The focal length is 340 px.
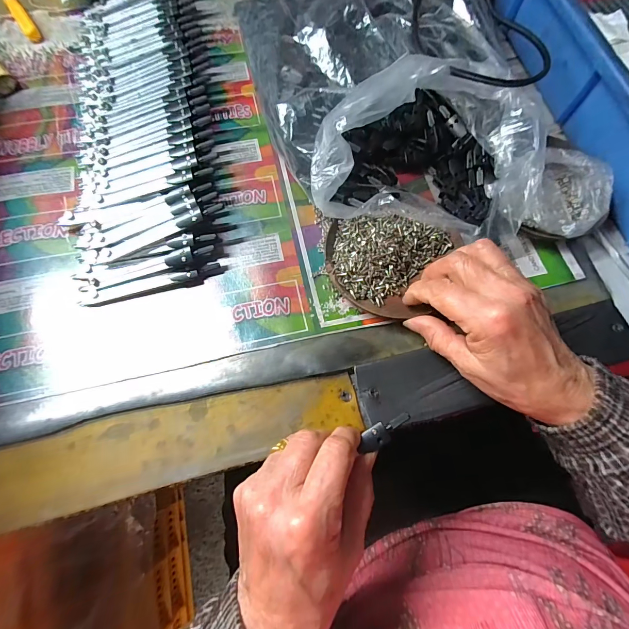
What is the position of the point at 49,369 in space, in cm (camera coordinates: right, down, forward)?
(-20.4, 4.2, 26.5)

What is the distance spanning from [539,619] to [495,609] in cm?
3.0

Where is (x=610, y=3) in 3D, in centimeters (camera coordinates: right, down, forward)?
(37.2, -39.1, 41.4)

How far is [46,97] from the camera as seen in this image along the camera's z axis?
0.35m

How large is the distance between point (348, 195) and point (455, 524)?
32.3cm

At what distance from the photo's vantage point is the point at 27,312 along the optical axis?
0.28 meters

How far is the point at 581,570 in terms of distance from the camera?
0.31 meters

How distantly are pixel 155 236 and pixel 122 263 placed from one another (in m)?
0.04

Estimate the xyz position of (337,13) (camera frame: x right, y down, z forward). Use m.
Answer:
(0.022, -0.284, 0.311)

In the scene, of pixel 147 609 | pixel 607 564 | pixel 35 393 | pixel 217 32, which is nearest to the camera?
pixel 35 393

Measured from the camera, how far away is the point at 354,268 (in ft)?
0.91

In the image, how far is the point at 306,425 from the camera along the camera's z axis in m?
0.26

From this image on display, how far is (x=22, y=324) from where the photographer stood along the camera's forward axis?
0.28m

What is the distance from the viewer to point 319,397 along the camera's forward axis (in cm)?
26.2

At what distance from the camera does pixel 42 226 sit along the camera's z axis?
11.95 inches

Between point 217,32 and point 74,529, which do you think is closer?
point 217,32

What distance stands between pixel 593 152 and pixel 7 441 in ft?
1.83

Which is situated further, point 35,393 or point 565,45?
point 565,45

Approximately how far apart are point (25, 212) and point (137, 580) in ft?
1.83

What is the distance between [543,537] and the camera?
1.105 feet

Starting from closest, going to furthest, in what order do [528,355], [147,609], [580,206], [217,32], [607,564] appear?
[528,355], [580,206], [607,564], [217,32], [147,609]

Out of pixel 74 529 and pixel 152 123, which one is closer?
pixel 152 123

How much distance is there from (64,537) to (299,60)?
622 mm
